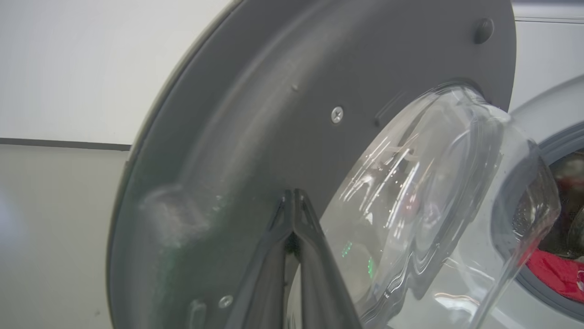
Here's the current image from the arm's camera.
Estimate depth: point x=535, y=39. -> Approximately 286 mm.
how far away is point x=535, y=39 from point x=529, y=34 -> Estimated: 11 mm.
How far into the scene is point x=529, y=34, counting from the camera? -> That's 289 mm.
